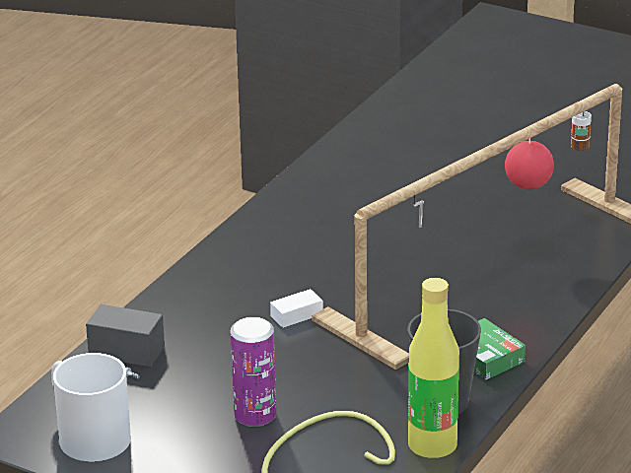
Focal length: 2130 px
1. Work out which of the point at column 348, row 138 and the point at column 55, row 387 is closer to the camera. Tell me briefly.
That would be the point at column 55, row 387.
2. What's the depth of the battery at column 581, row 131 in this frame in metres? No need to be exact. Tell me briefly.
The depth is 3.0m.
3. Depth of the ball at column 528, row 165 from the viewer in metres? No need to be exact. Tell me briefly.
Around 2.9m.
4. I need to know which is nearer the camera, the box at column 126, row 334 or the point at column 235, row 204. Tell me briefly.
It looks like the box at column 126, row 334 is nearer.
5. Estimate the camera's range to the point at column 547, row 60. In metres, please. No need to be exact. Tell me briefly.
About 3.5m from the camera.
